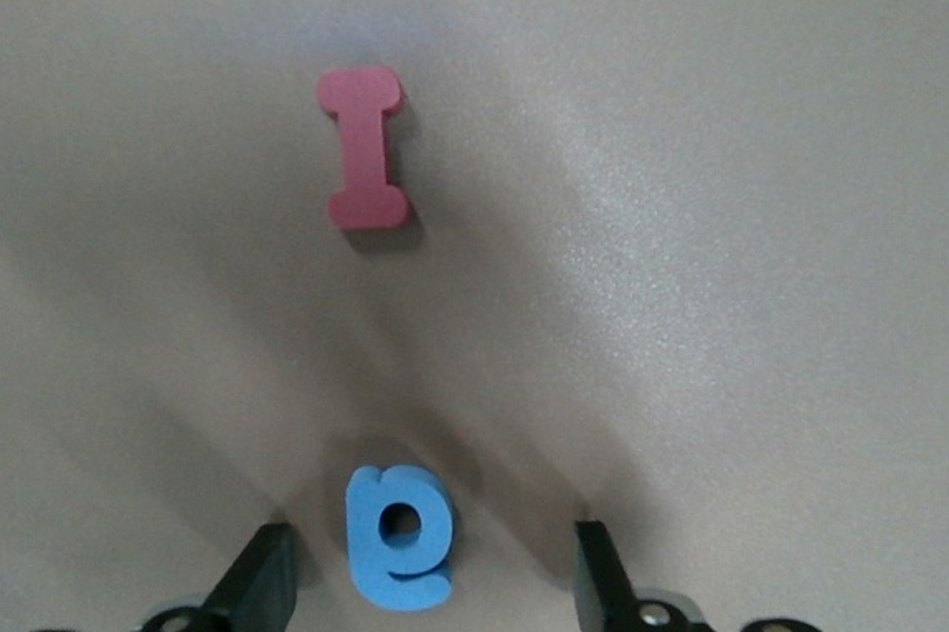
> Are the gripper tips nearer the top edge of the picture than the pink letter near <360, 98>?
No.
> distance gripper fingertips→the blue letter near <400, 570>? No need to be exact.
2 cm, roughly.
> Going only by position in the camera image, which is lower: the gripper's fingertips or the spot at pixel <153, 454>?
In the camera image, the gripper's fingertips appear lower than the spot at pixel <153, 454>.
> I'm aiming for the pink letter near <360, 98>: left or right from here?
For the pink letter near <360, 98>, it's left.
